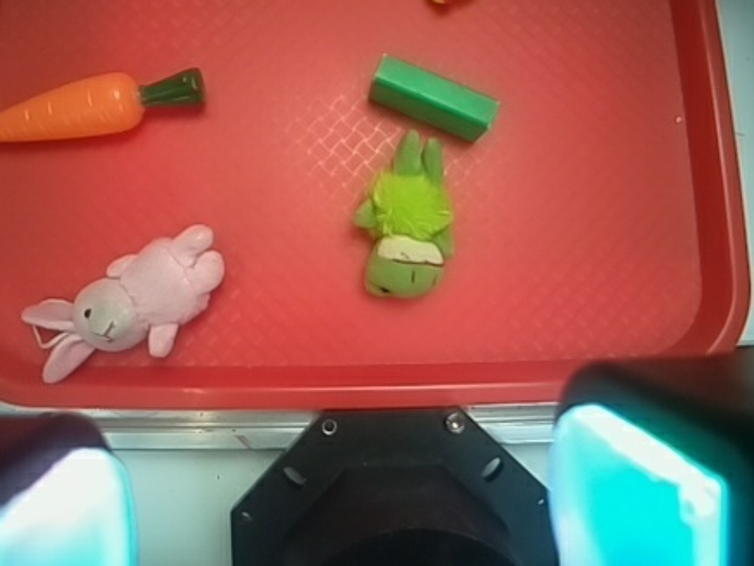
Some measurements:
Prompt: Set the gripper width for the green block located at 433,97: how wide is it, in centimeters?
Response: roughly 2.4 cm

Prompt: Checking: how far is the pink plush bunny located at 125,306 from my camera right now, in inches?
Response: 10.1 in, roughly.

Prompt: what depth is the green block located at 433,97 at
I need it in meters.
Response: Roughly 0.277 m from the viewpoint.

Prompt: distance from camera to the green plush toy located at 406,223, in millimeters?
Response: Its depth is about 260 mm.

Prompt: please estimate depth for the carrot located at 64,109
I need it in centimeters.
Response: Depth: 27.3 cm.

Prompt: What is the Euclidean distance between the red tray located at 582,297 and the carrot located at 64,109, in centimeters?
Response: That's roughly 27.4 cm.

